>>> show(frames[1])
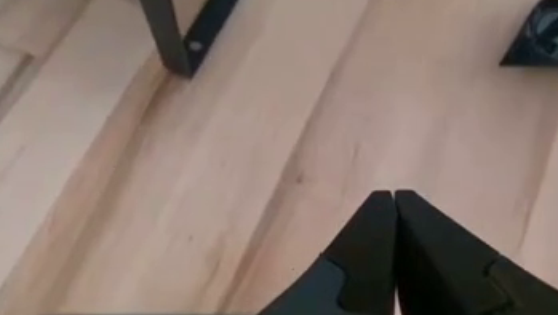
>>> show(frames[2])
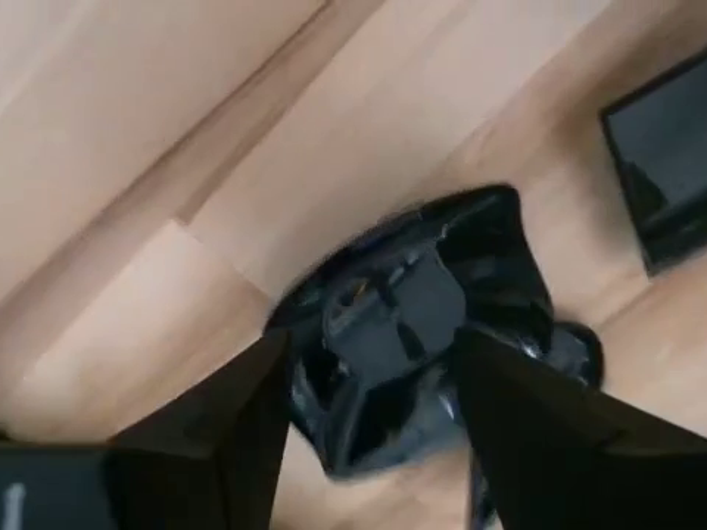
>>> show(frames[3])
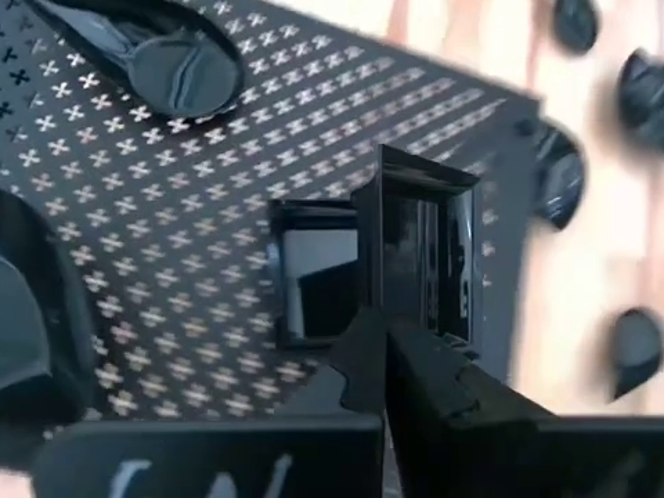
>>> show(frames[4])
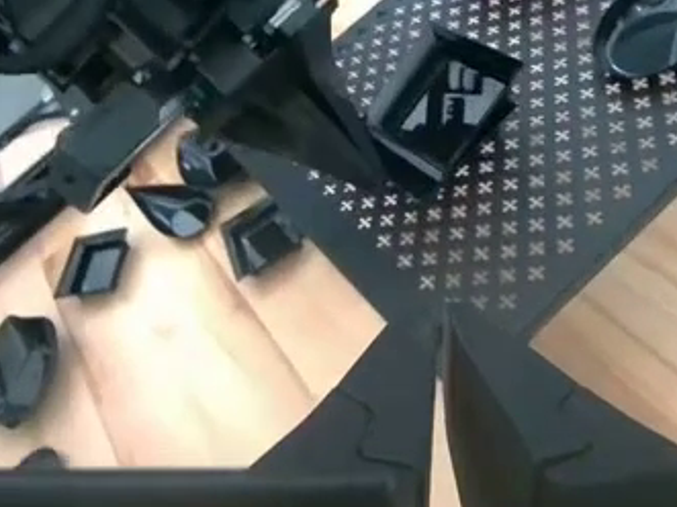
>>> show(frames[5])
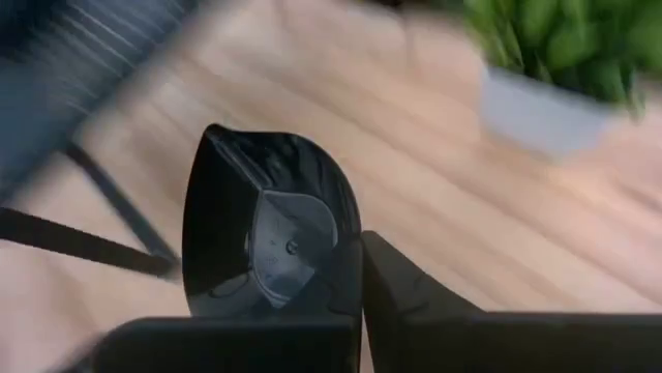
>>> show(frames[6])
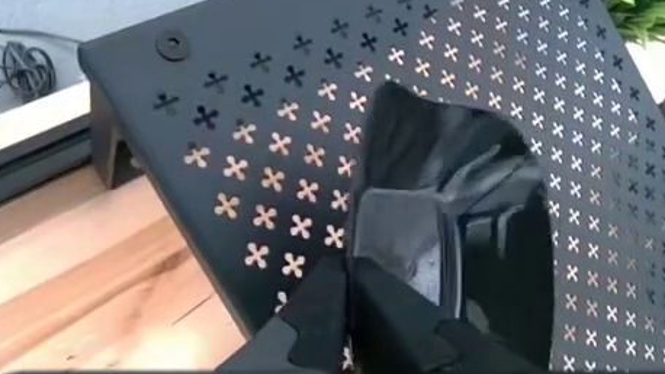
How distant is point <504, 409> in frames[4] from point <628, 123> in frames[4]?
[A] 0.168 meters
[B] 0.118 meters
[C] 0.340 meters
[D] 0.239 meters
D

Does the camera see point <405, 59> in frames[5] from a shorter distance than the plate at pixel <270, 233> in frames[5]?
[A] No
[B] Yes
A

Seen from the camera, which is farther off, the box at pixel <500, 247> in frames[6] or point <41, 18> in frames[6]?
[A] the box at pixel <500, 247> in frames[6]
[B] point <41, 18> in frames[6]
B

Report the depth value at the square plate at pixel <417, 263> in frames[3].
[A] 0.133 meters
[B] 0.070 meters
A

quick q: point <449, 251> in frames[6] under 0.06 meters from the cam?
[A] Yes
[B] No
B

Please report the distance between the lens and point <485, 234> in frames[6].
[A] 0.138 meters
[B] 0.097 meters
A

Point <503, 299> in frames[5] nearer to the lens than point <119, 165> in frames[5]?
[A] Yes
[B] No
A

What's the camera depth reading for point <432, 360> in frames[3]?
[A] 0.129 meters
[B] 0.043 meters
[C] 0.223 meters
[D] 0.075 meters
D

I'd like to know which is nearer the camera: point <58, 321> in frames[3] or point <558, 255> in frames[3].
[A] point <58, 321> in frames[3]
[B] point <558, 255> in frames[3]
A

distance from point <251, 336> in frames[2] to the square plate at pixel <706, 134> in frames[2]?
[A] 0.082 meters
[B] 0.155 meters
B

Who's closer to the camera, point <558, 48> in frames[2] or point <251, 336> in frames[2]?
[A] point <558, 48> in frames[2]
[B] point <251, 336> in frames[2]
A

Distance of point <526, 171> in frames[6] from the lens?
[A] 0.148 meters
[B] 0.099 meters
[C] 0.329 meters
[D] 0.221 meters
A

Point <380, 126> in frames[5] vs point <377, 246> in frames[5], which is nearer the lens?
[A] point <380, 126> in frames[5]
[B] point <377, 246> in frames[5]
B

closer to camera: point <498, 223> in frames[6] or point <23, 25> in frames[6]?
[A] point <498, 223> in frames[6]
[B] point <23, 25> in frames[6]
A

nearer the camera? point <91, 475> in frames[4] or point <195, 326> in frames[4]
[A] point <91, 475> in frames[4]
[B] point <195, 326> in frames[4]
A

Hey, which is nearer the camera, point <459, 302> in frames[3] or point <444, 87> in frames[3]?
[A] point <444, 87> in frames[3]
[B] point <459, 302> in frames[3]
B

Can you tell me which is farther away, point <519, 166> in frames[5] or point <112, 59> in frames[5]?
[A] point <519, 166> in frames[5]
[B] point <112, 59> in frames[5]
A

